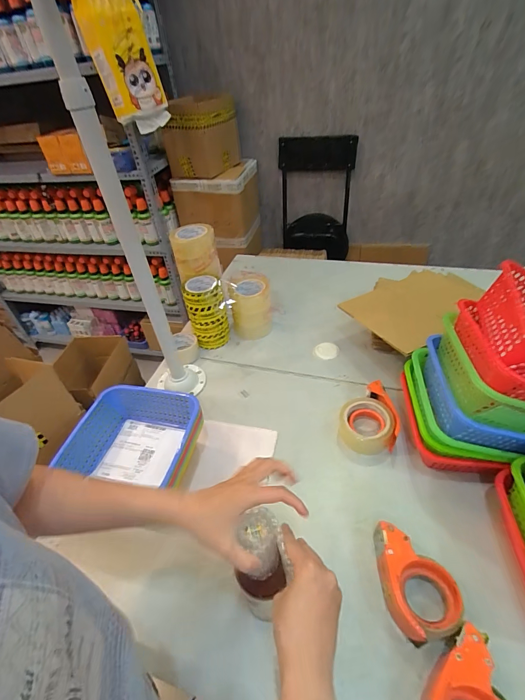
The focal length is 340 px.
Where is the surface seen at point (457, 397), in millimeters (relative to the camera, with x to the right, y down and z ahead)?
(326, 78, 584)

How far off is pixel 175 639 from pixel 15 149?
1.94 metres

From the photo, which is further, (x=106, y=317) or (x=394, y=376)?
(x=106, y=317)

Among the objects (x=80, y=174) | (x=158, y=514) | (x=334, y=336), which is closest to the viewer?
(x=158, y=514)

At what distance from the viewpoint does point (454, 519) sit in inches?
24.04

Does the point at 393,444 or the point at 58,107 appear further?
the point at 58,107

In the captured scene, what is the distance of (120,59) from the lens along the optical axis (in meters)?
0.93

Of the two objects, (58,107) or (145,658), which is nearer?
(145,658)

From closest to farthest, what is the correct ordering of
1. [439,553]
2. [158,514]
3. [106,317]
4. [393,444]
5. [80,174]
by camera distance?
[158,514] → [439,553] → [393,444] → [80,174] → [106,317]

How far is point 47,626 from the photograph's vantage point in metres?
0.22

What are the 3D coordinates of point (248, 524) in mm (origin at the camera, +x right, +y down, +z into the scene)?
(-17, 202, 403)

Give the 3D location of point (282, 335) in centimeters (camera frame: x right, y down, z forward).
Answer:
(5.6, -4.3, 97.7)

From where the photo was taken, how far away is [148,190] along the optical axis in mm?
1261

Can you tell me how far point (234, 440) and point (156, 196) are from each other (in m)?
1.05

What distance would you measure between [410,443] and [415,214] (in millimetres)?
1250

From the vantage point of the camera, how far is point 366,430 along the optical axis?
29.28 inches

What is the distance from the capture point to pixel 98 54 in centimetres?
92.7

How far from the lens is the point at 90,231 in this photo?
1.53 m

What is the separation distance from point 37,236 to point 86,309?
1.630 feet

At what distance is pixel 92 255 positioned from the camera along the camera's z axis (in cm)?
160.9

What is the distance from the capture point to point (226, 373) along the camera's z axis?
0.91 meters

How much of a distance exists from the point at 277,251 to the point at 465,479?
114.7cm

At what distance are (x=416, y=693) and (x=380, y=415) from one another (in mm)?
406
